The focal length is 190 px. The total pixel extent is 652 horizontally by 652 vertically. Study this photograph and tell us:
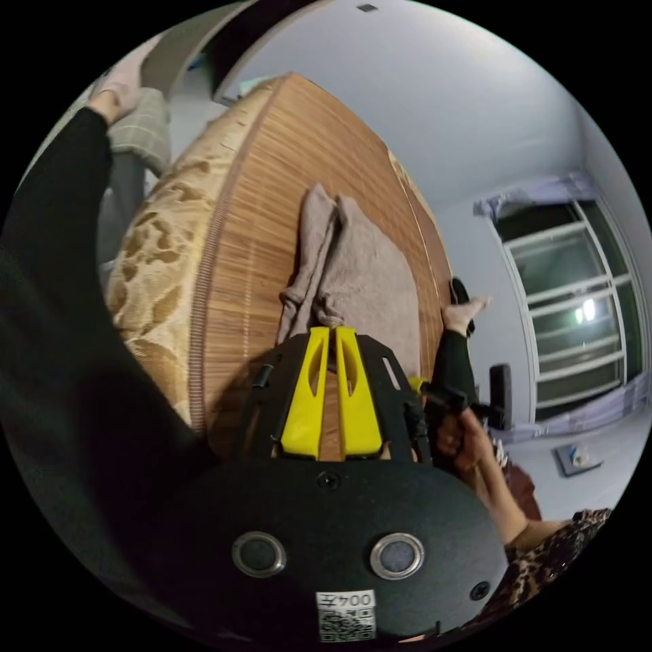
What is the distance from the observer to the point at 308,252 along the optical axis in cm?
21.9

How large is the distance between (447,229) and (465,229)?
26.4cm

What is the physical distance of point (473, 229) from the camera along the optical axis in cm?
194.5

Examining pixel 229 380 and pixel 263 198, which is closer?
pixel 229 380

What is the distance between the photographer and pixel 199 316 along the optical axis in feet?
0.459

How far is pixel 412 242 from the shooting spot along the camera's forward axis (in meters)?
0.654

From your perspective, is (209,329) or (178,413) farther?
(209,329)

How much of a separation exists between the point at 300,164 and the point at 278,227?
19.1 cm

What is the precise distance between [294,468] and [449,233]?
3.105 meters

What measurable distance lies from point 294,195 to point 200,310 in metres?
0.222

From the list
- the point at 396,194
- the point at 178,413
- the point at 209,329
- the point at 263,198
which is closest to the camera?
the point at 178,413

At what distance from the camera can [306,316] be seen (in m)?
0.205

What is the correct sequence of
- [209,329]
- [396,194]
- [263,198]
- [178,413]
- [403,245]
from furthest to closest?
[396,194], [403,245], [263,198], [209,329], [178,413]

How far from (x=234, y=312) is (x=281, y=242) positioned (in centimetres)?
10.9

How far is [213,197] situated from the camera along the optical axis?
15.8 cm

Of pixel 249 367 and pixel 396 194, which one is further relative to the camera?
pixel 396 194

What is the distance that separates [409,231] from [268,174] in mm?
628

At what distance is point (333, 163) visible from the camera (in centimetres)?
36.5

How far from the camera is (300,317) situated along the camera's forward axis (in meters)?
0.198

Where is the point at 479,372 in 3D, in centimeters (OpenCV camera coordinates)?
(185.5, 49.7, 188.5)

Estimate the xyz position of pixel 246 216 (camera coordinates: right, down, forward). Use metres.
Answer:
(-0.093, -0.130, 0.183)

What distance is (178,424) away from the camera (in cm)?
10.3

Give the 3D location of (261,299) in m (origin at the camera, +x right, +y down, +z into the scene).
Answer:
(-0.067, -0.033, 0.185)
